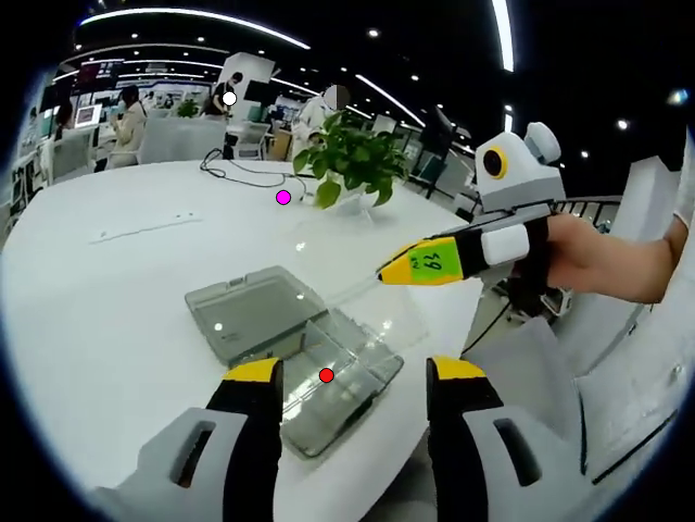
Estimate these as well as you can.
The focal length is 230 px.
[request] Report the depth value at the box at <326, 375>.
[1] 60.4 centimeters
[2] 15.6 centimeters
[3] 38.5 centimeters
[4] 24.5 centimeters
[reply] 4
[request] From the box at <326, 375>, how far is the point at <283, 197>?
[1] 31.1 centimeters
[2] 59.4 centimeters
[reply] 2
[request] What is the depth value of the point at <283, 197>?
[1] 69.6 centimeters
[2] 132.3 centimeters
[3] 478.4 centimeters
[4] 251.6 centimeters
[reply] 1
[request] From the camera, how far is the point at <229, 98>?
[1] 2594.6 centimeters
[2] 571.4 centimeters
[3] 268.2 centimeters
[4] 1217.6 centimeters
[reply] 3
